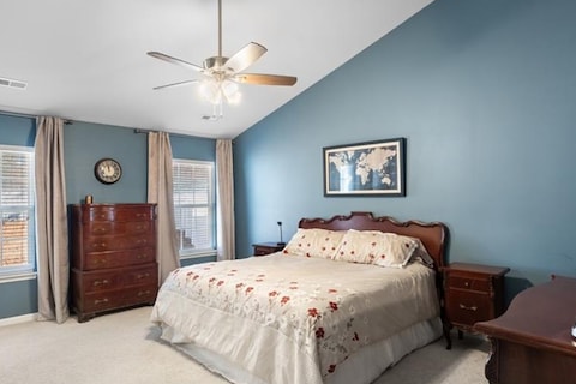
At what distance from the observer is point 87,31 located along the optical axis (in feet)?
10.1

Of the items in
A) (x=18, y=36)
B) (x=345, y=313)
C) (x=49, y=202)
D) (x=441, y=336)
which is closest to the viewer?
(x=345, y=313)

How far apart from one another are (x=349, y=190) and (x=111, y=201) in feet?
10.5

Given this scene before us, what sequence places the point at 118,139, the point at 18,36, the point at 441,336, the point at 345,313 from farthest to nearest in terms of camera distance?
the point at 118,139 > the point at 441,336 > the point at 18,36 > the point at 345,313

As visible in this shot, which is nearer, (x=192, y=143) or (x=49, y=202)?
(x=49, y=202)

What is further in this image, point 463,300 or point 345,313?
point 463,300

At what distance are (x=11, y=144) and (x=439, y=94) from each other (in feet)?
15.7

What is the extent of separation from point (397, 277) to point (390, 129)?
1828mm

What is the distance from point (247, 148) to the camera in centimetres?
593

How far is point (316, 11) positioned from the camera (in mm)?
3506

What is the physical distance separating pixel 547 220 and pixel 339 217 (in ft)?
6.87

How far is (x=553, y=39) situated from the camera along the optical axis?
3.24m

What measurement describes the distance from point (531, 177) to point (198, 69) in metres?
2.95

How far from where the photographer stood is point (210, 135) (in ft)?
19.3

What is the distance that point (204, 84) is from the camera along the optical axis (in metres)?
2.80

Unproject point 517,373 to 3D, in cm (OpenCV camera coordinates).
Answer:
(88, 70, 141)

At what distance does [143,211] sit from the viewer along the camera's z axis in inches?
184

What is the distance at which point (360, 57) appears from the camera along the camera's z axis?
449 centimetres

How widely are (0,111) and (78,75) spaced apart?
1.17 metres

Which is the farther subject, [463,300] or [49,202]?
[49,202]

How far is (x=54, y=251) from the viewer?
13.6 ft

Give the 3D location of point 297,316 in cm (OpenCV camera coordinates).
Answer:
(5, 80, 229)

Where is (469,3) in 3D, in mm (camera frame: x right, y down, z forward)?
(1726, -1799, 3659)
